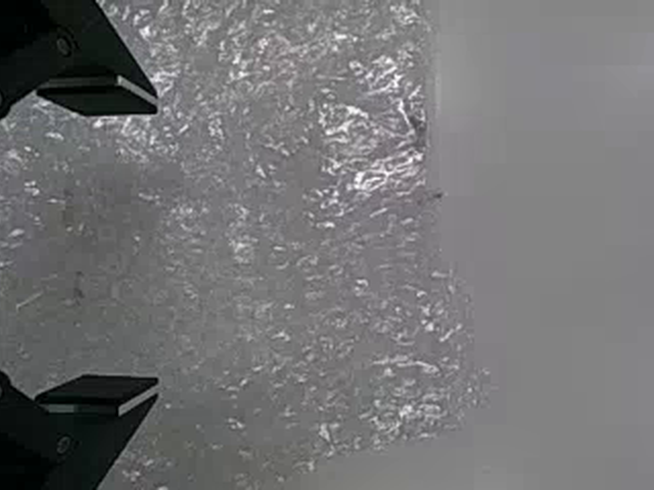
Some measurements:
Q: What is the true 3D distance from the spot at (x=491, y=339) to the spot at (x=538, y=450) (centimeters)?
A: 7 cm
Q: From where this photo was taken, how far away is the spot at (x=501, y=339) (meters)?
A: 0.23 m
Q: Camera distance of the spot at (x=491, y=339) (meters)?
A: 0.23 m
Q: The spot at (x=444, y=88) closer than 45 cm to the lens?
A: yes
